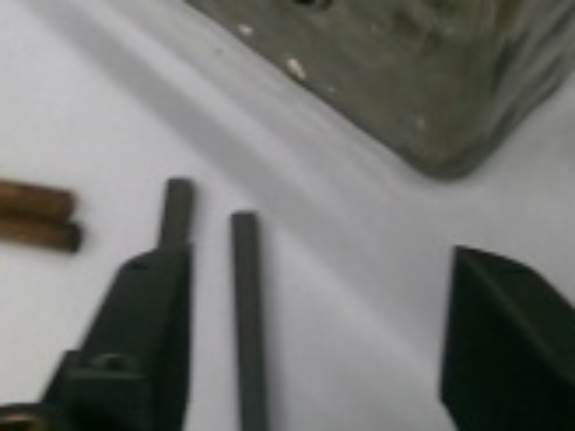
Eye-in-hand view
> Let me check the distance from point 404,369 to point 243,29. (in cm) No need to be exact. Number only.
9
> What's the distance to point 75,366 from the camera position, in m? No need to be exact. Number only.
0.07
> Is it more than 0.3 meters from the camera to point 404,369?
no
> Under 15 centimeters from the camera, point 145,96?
no
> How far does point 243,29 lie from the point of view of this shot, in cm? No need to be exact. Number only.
18
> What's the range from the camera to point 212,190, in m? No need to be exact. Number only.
0.17
